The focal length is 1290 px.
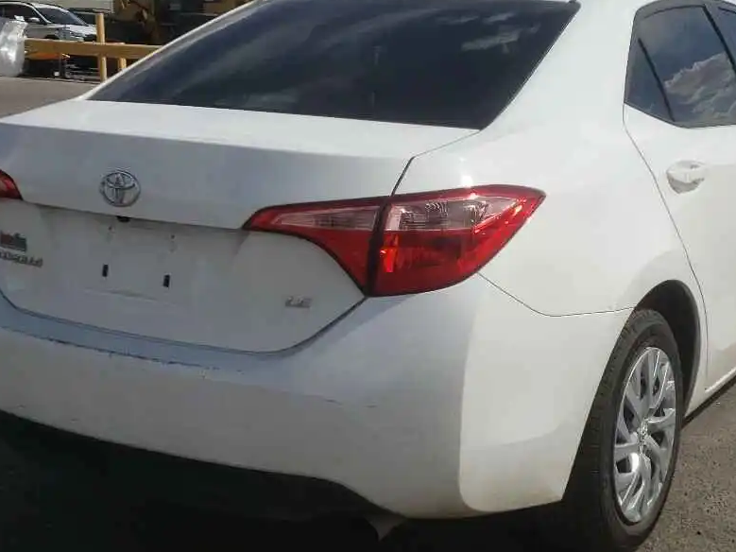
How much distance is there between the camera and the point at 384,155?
9.83ft

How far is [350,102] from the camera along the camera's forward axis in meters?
3.45

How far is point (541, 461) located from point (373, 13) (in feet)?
5.21

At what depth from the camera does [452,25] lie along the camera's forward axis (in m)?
3.83

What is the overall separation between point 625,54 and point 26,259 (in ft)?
5.97

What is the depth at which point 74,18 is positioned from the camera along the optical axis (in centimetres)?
3966

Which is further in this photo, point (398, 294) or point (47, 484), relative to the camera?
point (47, 484)

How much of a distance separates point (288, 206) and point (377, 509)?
731 mm

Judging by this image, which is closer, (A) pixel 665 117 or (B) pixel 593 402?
(B) pixel 593 402

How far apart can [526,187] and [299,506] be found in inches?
36.5

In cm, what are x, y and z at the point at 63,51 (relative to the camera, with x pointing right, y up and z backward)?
(-580, 429, -2518)

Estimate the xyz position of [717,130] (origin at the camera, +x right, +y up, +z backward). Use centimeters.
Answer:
(115, 48, -419)

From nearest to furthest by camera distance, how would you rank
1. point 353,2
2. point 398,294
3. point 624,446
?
point 398,294, point 624,446, point 353,2

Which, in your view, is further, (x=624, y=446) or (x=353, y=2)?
(x=353, y=2)

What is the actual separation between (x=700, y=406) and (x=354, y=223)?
1897 millimetres

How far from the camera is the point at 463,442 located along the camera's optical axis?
2947 millimetres

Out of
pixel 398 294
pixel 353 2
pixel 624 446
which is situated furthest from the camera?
pixel 353 2

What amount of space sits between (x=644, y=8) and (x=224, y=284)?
1.86 m

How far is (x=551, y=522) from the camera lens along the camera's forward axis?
3430 millimetres

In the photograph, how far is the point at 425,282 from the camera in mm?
2896

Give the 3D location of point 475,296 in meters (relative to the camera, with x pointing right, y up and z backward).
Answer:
(0.25, -0.05, -2.92)

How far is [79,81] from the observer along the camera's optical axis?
27043 mm

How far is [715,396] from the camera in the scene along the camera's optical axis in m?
5.01
